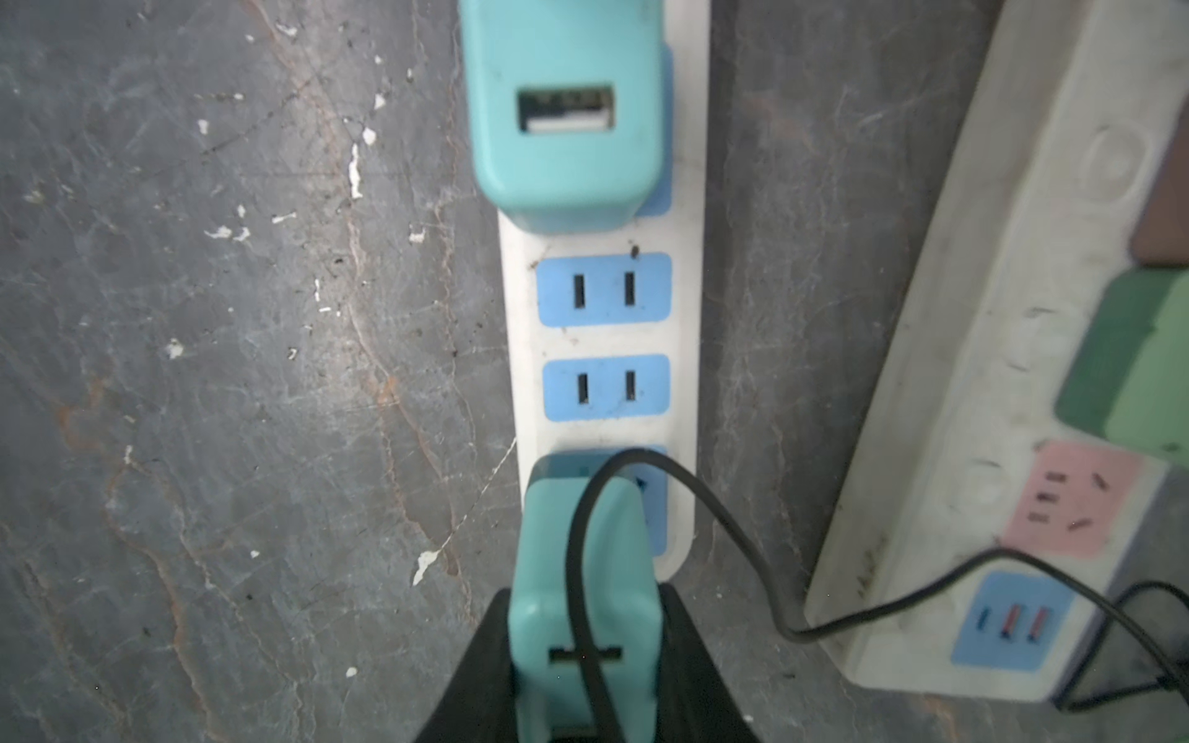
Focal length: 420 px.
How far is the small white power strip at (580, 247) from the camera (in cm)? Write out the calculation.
True size ≈ 4.9 cm
Edges: (501, 245), (701, 251)
Size in the image = √((701 − 501)² + (251 − 245)²) = 200 px
Depth = focal length × true size / size in the image = 420 × 4.9 / 200 = 10.3 cm
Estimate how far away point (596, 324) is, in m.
0.10
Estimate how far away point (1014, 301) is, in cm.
11.0
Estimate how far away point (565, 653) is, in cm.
6.9
